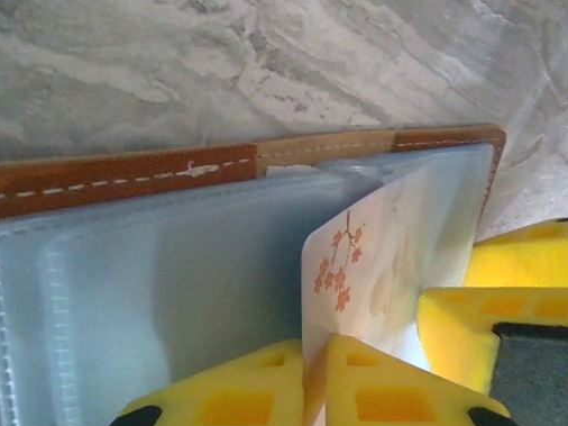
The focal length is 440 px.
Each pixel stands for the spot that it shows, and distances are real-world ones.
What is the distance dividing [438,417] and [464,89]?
0.299 feet

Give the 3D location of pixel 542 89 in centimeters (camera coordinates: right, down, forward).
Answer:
(9.3, -4.4, 15.1)

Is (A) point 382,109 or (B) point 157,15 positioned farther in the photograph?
(A) point 382,109

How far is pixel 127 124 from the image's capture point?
2.67 inches

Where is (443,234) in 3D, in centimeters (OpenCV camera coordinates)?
(4.9, 0.6, 13.1)

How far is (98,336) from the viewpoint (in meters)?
0.07

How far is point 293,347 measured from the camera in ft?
0.28

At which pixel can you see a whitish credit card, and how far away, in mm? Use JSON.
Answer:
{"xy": [364, 264], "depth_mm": 98}

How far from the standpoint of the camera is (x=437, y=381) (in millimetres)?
70

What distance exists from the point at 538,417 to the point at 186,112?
0.09 m

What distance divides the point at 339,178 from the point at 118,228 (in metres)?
0.04

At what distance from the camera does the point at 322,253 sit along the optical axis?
8.3 centimetres

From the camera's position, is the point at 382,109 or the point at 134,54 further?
the point at 382,109

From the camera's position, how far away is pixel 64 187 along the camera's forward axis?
6.2 cm

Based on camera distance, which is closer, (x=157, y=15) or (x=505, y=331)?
(x=157, y=15)

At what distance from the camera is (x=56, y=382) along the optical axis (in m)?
0.07

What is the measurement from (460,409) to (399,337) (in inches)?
2.57

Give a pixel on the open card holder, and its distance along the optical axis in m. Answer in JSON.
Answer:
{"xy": [101, 180], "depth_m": 0.065}

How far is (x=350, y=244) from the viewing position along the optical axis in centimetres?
9.1
